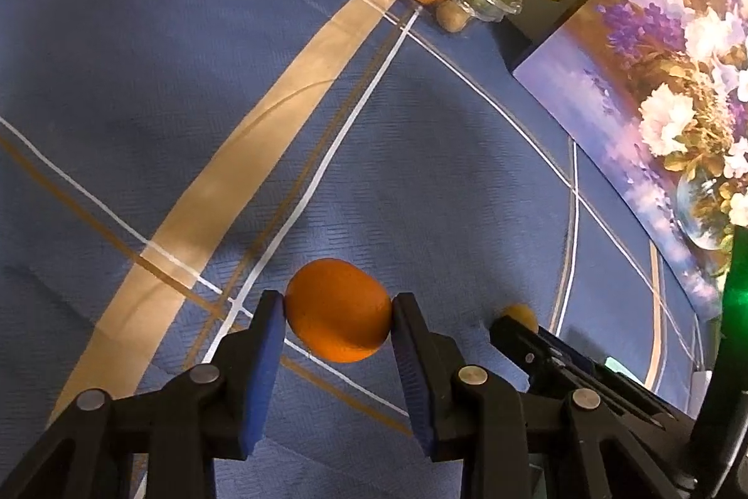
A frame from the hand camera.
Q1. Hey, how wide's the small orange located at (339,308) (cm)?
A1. Around 3.3cm

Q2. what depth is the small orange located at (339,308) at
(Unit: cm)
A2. Around 10.2cm

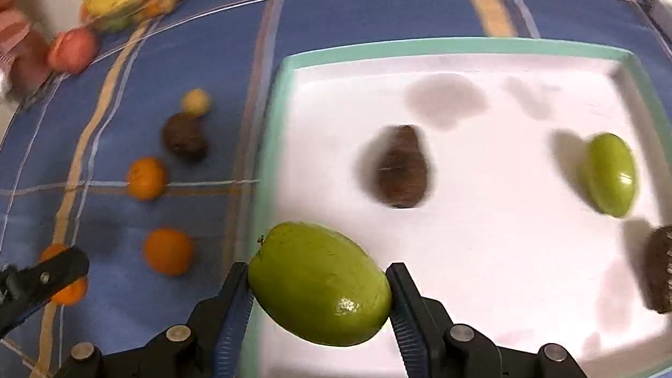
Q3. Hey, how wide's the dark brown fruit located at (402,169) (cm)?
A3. Around 2.8cm

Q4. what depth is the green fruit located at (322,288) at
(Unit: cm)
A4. Around 9.4cm

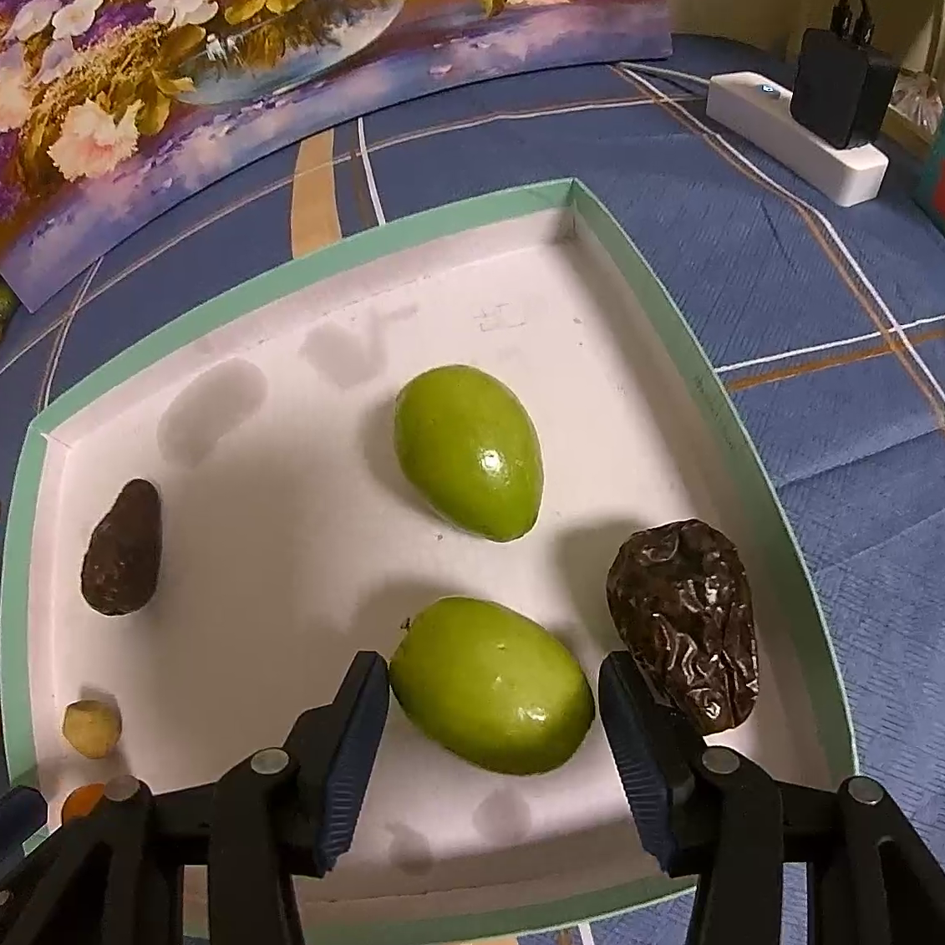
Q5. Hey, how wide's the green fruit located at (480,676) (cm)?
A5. Around 4.7cm

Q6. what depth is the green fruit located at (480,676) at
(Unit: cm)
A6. Around 10.7cm

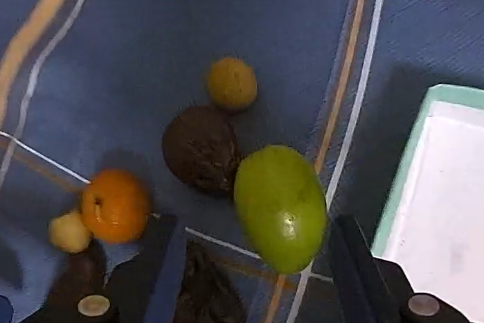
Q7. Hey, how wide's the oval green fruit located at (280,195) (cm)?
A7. Around 3.4cm

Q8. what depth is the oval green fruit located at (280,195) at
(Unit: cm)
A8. Around 15.9cm

